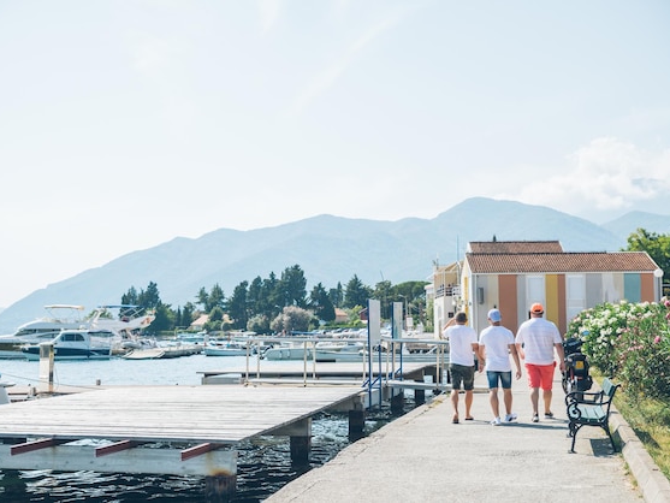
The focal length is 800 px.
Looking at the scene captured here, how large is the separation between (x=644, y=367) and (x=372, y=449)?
6037mm

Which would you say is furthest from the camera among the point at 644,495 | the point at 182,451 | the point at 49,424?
the point at 49,424

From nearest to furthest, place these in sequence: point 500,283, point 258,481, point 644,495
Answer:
point 644,495
point 258,481
point 500,283

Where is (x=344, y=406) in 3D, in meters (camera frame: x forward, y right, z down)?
(17.52, 0.21, 3.37)

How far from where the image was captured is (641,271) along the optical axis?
196 ft

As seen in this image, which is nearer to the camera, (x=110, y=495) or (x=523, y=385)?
(x=110, y=495)

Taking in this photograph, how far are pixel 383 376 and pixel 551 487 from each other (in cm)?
1630

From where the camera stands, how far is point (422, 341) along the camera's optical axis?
22.8 metres

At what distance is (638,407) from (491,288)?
45558mm

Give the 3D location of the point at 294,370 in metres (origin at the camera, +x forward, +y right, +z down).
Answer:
(26.54, -1.35, 3.91)

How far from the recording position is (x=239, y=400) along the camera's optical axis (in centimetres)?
1567

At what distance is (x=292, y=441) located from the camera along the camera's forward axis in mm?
14193

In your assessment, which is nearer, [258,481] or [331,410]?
[258,481]

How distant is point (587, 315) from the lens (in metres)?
29.8

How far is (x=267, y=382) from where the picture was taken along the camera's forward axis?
22.0 m

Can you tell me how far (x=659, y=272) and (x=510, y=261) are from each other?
101 ft

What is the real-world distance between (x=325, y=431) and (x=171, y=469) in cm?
1124

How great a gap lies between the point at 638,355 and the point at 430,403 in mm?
4753

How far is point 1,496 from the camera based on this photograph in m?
13.5

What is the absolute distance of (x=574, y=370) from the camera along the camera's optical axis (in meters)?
13.8

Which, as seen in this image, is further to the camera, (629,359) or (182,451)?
(629,359)

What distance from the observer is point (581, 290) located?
197 feet

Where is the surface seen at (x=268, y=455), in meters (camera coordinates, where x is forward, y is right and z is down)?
(16.90, -1.39, 4.29)
